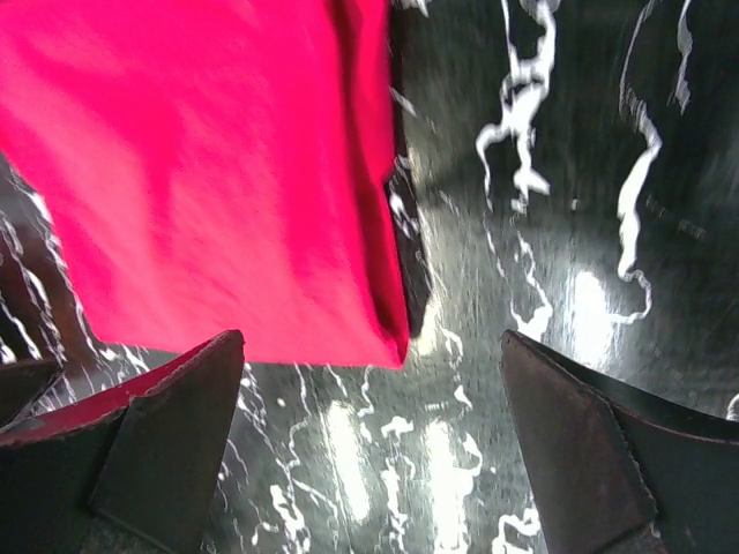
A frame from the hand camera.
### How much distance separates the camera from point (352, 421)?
approximately 277 millimeters

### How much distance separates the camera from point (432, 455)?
approximately 262 millimeters

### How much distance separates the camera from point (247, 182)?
approximately 187 millimeters

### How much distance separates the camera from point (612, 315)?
approximately 187 millimeters

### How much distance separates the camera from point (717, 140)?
approximately 148 millimeters

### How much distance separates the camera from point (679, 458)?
approximately 62 millimeters

